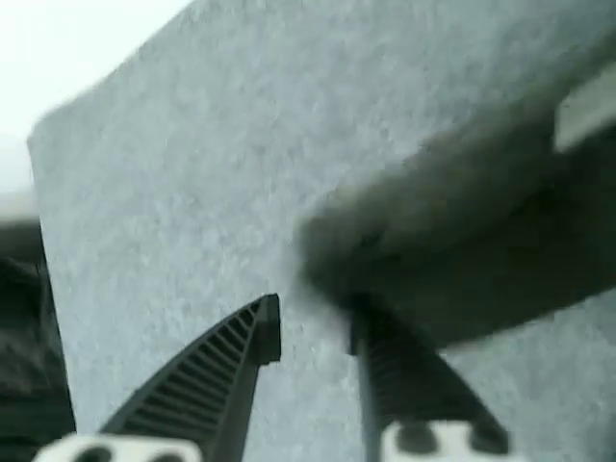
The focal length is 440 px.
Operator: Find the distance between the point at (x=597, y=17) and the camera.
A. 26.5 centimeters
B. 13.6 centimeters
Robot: A.
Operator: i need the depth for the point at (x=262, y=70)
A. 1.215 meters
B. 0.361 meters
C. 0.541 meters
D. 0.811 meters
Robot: B.
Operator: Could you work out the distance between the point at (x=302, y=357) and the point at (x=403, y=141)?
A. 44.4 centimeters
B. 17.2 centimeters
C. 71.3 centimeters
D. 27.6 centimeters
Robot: B.
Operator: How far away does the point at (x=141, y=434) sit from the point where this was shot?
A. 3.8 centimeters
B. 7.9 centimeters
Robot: B.
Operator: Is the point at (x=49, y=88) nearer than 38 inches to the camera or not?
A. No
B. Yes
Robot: B.
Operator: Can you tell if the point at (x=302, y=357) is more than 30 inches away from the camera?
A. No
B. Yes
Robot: A.
